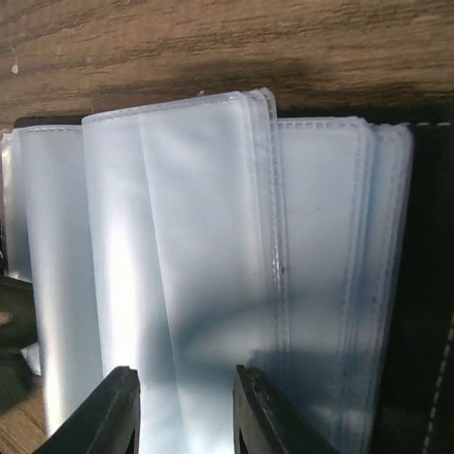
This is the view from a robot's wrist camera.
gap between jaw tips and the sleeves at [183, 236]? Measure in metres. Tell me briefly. About 0.037 m from the sleeves at [183, 236].
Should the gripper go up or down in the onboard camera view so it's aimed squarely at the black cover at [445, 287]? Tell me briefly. Up from the camera's view.
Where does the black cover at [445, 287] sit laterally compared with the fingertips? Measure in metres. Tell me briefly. 0.044 m to the right.
